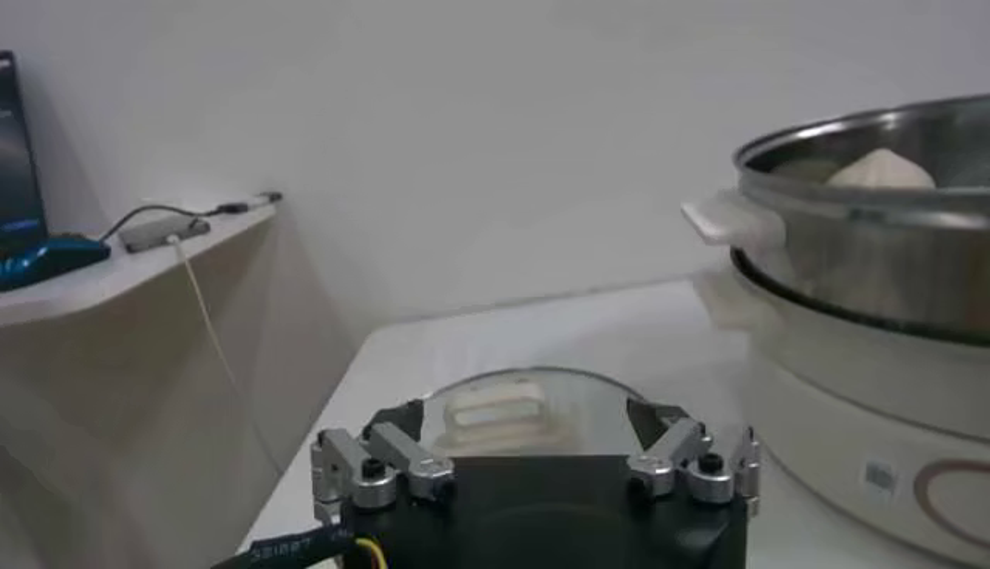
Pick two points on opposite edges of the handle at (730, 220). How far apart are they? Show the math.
Physical span: about 5.8 cm
Edge pixels: (687, 220), (781, 220)
Span in the image = 781 - 687 = 94 px
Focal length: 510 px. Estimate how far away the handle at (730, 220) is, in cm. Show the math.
Depth = focal length * physical span / span in the image = 510 * 5.8 / 94 = 31.5 cm
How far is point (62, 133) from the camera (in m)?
0.708
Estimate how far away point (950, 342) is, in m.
0.232
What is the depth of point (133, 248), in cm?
53.4
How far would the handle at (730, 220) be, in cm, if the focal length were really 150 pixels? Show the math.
Depth = focal length * physical span / span in the image = 150 * 5.8 / 94 = 9.3 cm
